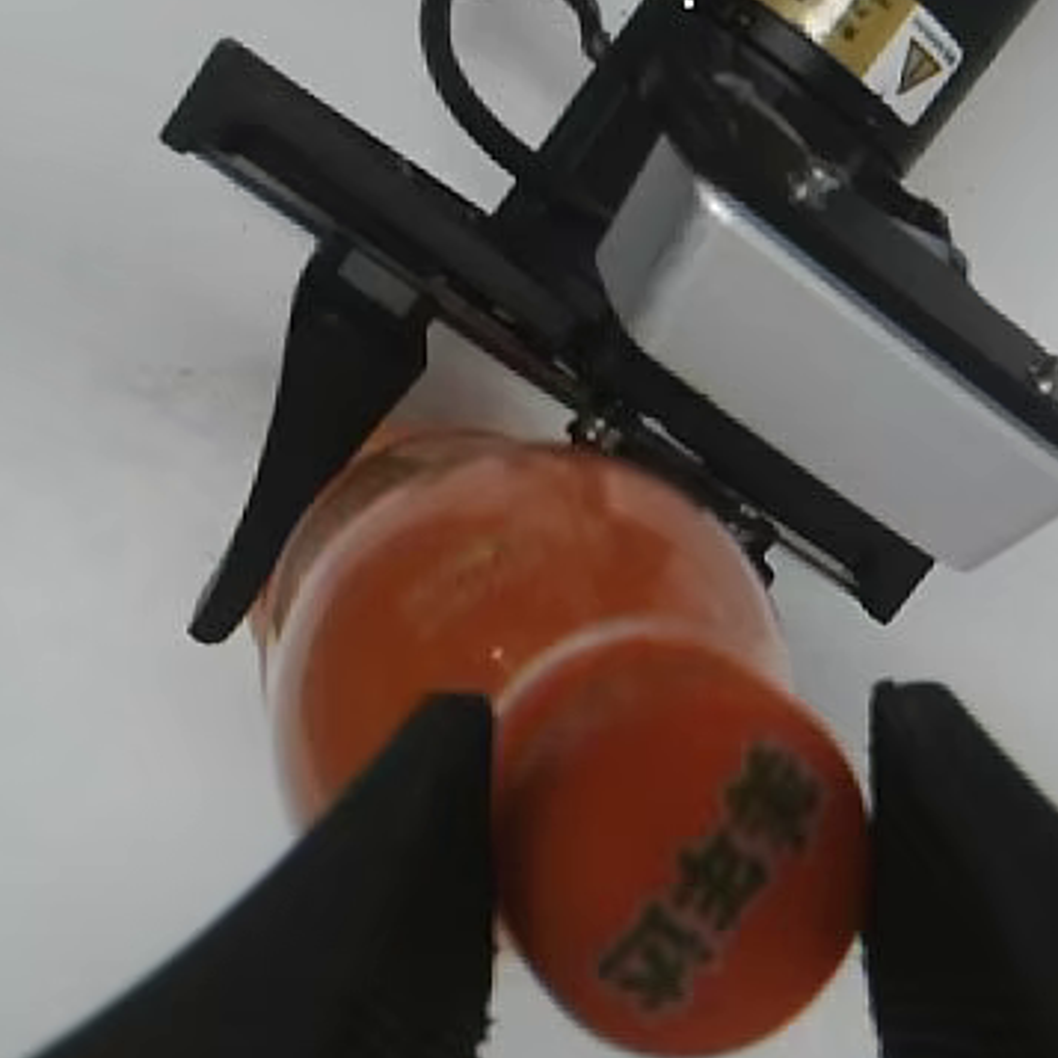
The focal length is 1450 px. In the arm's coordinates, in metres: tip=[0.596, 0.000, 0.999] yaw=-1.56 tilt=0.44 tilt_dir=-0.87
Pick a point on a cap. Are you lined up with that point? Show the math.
Cap: at (691, 881)
Where the gripper would land: (685, 807)
Gap right in the image ~ -0.003 m
Gap up in the image ~ -0.002 m
Image right, in the arm's axes = (cos(yaw), sin(yaw)) = (cos(-1.56), sin(-1.56)) = (0.011, -1.000)
Image up, in the arm's axes = (-sin(yaw), cos(yaw)) = (1.000, 0.011)
Move = gap right * image right + gap up * image up = -0.003 * (0.011, -1.000) + (-0.002) * (1.000, 0.011) = (-0.002, 0.003) m
Goal = tip + move = (0.596, 0.000) + (-0.002, 0.003) = (0.594, 0.003) m
Distance to move = sqrt((-0.002)**2 + 0.003**2) = 0.004 m
Lined up (within 0.02 m)? 0.004 < 0.02, so yes
